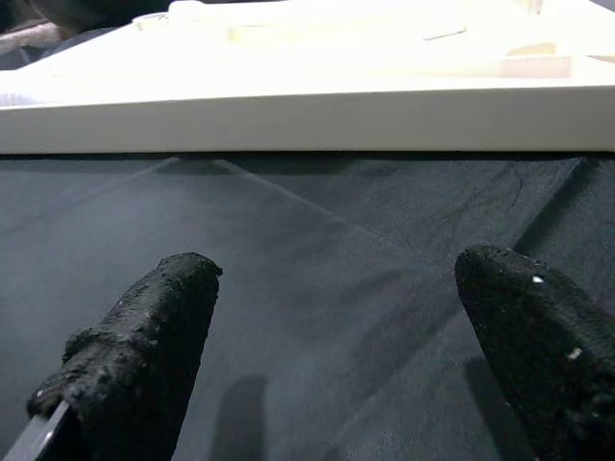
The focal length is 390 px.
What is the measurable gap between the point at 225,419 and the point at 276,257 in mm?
72

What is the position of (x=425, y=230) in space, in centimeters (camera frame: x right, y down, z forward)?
(5.1, 0.0, 17.6)

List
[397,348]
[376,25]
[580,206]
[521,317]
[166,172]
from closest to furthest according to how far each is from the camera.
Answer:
[521,317], [397,348], [580,206], [166,172], [376,25]

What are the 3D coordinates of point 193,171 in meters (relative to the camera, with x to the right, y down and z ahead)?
(-0.074, -0.038, 0.245)

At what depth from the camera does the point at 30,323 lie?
0.163 m

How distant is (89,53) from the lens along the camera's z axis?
1.294ft

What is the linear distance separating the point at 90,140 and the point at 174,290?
24.8 cm

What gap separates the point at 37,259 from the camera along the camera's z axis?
0.641ft

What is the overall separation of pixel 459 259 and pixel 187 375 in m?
0.070

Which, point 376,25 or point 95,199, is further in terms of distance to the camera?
point 376,25

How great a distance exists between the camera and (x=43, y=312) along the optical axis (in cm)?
16.6

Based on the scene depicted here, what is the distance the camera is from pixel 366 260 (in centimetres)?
16.7

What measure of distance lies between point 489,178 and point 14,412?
22.1 cm

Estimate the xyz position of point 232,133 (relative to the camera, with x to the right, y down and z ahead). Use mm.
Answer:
(-50, -62, 246)

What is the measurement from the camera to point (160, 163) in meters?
0.258

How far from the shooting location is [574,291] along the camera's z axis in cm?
7.0

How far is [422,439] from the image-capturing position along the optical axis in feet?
0.359

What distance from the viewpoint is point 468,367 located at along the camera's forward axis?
12.4 centimetres

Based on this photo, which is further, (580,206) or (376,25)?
(376,25)

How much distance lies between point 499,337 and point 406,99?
0.496ft

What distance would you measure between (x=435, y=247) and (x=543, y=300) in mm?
100

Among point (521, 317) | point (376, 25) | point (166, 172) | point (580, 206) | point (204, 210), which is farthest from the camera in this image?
point (376, 25)

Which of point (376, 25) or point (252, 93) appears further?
point (376, 25)
